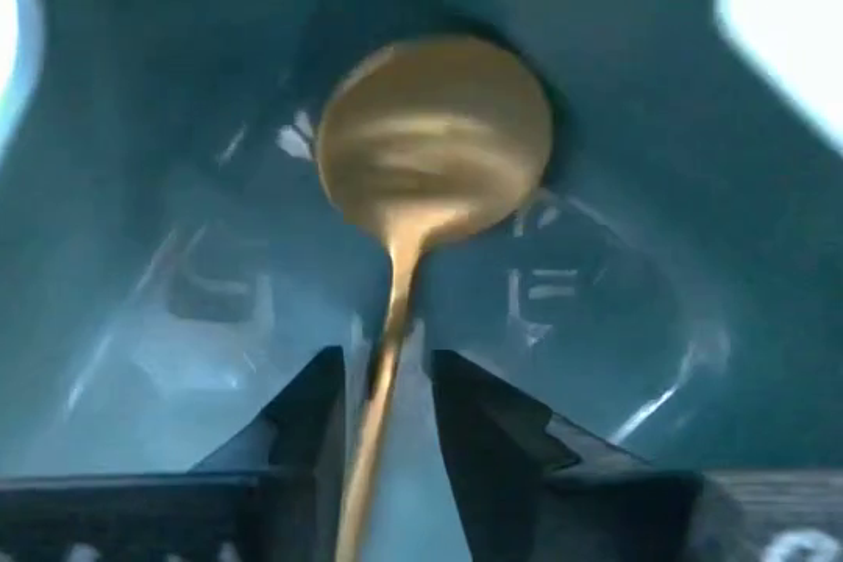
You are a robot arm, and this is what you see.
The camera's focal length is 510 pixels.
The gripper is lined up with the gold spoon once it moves 5 mm to the right and 49 mm up.
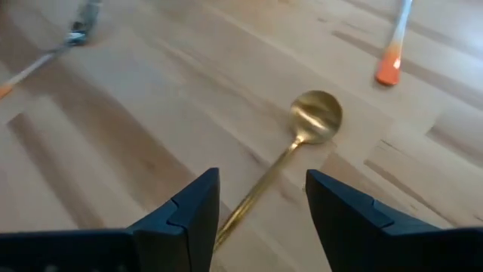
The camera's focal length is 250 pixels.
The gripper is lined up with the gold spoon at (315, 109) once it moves 43 mm to the right and 8 mm up.
